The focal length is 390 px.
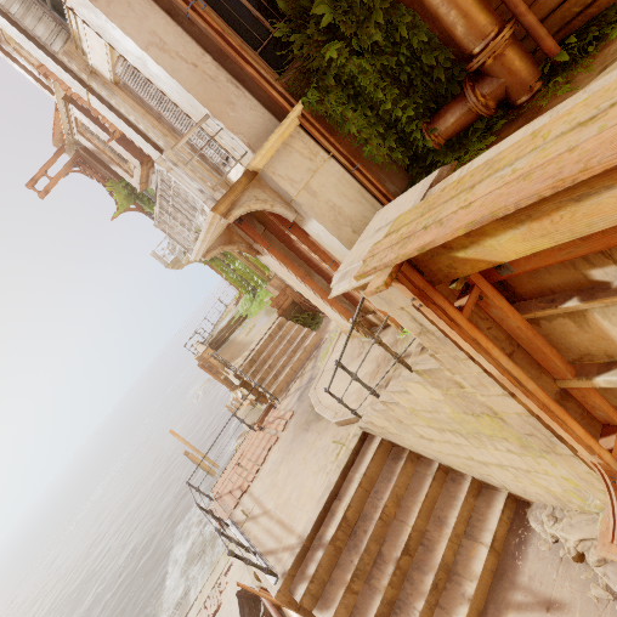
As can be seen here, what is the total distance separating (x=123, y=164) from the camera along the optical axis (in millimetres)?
18577

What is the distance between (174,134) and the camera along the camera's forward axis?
8346 millimetres

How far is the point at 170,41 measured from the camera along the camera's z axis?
6.12m

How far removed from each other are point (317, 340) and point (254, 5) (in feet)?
29.8

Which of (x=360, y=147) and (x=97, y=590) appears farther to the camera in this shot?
(x=97, y=590)

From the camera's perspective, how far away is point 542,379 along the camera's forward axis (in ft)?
9.89

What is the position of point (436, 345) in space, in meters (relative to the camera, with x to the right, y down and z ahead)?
(0.99, 0.29, 3.06)

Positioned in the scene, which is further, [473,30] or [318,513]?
[318,513]

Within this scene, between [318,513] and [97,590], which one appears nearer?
[318,513]

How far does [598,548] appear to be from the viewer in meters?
2.93

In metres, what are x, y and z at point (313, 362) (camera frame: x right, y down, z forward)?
(0.15, 1.69, 12.18)

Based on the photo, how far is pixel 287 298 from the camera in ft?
49.6

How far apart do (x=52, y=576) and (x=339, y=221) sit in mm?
87606

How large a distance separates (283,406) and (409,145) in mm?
8025

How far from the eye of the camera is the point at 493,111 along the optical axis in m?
5.68

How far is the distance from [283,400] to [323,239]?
6429 mm

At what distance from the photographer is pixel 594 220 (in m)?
1.61

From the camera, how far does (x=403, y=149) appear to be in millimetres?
6769

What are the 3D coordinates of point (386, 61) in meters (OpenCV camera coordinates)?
(1.24, -3.95, 6.24)

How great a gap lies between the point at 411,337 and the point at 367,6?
16.8 feet

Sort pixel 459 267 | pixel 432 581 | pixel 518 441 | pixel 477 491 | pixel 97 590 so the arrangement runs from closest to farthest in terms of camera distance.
1. pixel 459 267
2. pixel 518 441
3. pixel 432 581
4. pixel 477 491
5. pixel 97 590

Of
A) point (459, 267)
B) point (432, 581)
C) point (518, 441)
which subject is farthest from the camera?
point (432, 581)

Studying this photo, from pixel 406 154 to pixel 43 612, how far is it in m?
74.7
